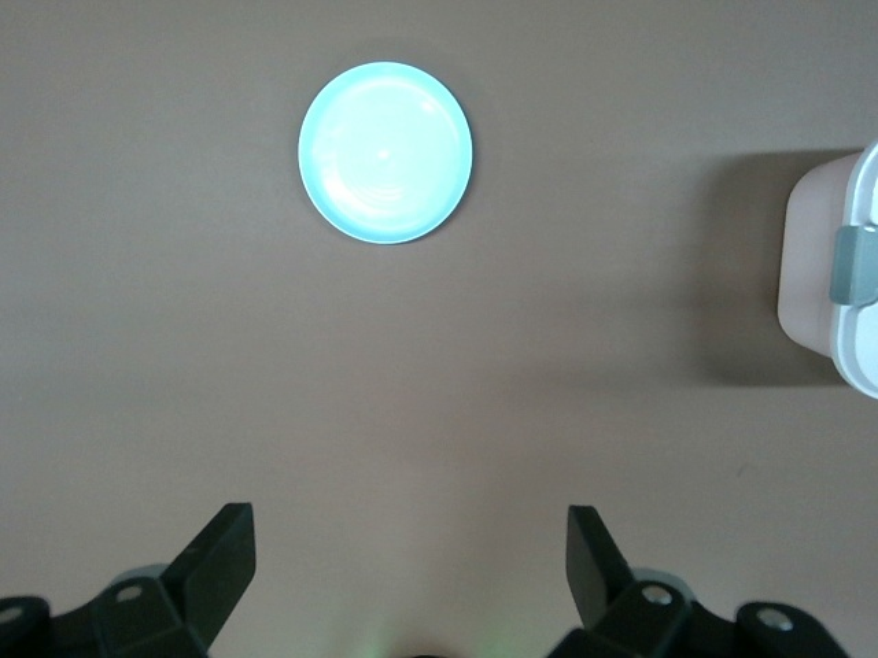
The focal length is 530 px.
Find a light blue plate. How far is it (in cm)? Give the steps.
Pixel: (386, 152)
Opposite edges: (385, 62), (385, 244)
Apparent span = 244 - 62 = 182 px
Actual span ≈ 18.9 cm
Depth = focal length · actual span / apparent span = 530 · 18.9 / 182 = 55.0 cm
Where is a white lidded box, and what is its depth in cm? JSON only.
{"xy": [837, 273], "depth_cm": 44.0}
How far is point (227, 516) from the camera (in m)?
0.14
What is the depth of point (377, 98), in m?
0.56
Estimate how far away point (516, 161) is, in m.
0.57
